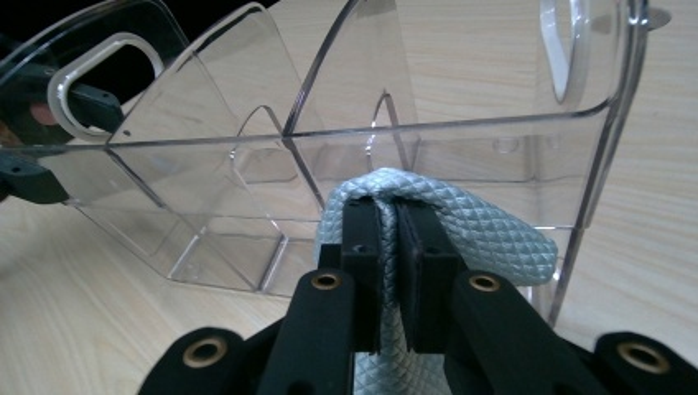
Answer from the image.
[request] How distant is the surface at 255,242 from the surface at 680,92 (cm)? Digits only.
[reply] 30.4
[request] Looking at this photo, would you say the surface at 552,249 is nearer to the camera than the surface at 639,264? Reply YES or NO.
[reply] YES
[request] does the surface at 680,92 sit closer to the lens than the surface at 116,270 does
Reply YES or NO.
[reply] YES
[request] Find how much deeper the surface at 255,242 is than the surface at 621,223 in this image. Answer in cm. Digits only.
[reply] 6.6
